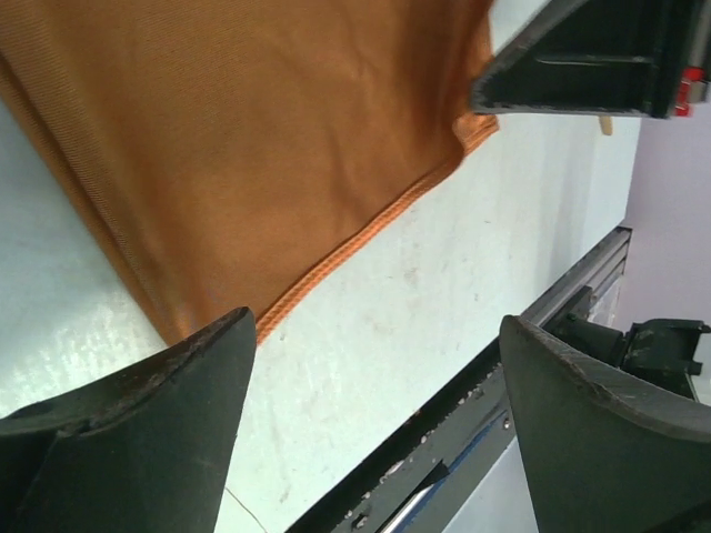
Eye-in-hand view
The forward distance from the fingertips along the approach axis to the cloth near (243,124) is sixty-six millimetres.
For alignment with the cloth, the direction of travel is left.
